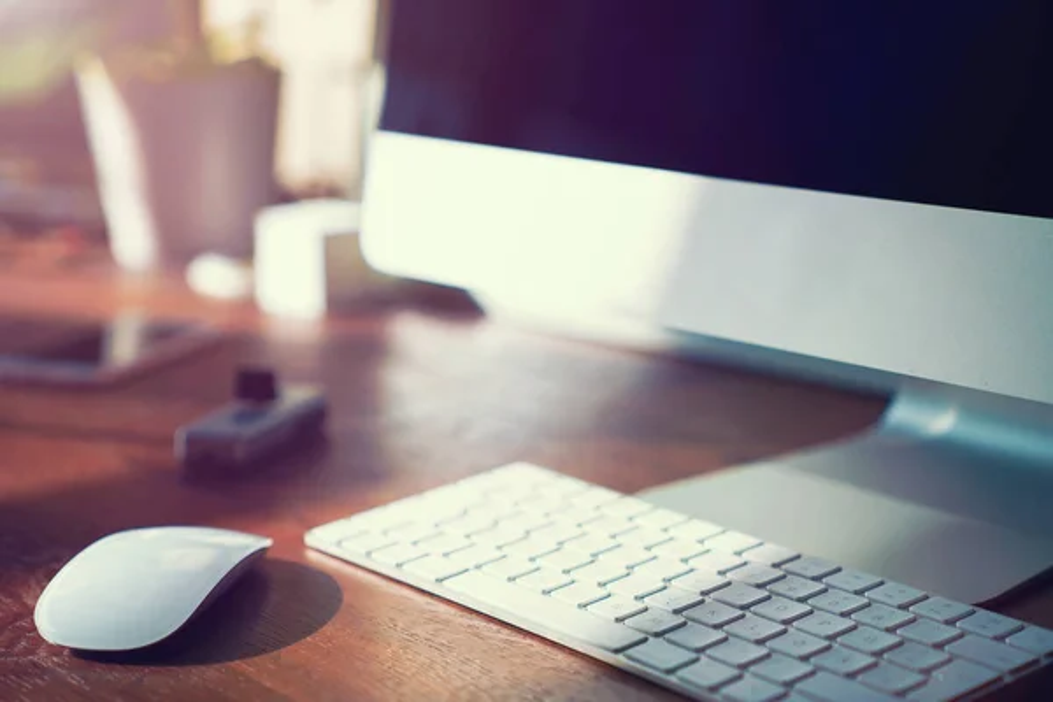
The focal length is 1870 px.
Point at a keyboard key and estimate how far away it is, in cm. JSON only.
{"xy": [544, 611], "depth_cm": 75.5}
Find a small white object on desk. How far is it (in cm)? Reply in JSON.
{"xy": [309, 258], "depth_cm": 142.5}
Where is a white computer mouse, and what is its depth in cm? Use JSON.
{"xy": [141, 585], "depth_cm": 74.9}
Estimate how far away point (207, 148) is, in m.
1.573
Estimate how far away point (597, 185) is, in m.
0.959
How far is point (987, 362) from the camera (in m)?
0.811
